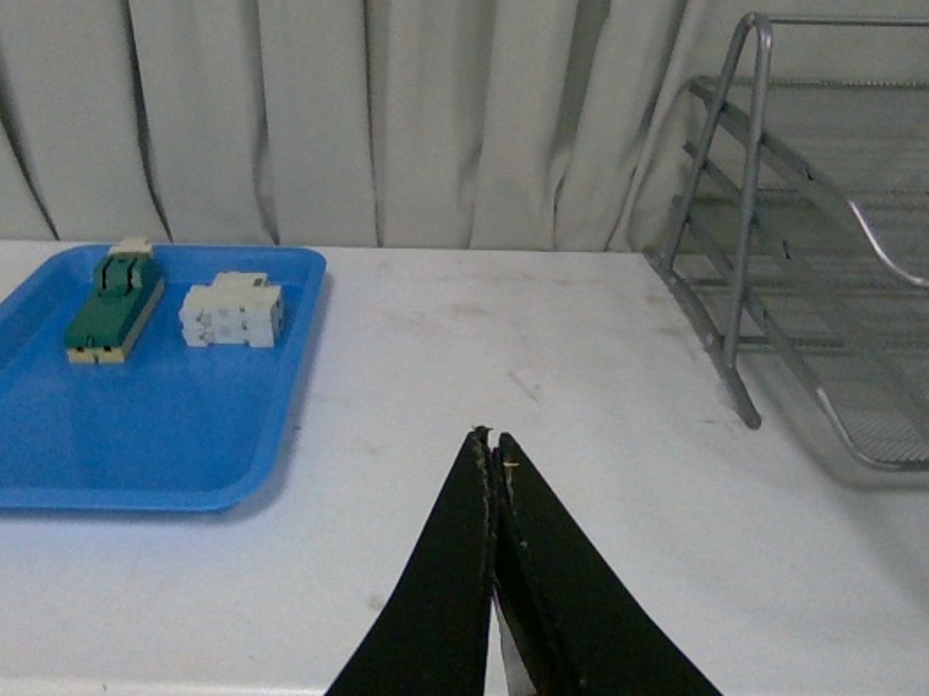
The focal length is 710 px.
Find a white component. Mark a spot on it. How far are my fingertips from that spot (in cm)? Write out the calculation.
Where the fingertips would meet: pixel (477, 432), depth ≈ 10.2 cm
White component: pixel (237, 310), depth ≈ 57.7 cm
Ahead = object depth - fingertip depth = 57.7 - 10.2 = 47.5 cm
Right of the fingertips ≈ -15.5 cm
Down from the fingertips ≈ 0.1 cm
Total distance = sqrt(ahead^2 + right^2 + down^2) = sqrt(47.5^2 + (-15.5)^2 + 0.1^2) = 50.0 cm
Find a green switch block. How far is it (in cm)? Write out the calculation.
Position in the image: (113, 318)
Opposite edges: (90, 293), (147, 321)
Apparent size = sqrt((147 - 90)^2 + (321 - 293)^2) = 64 px
True size ≈ 5.5 cm
Depth = focal length * true size / apparent size = 710 * 5.5 / 64 = 61.0 cm
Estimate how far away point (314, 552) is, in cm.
40.8
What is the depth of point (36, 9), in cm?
60.9
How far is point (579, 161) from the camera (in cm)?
67.3
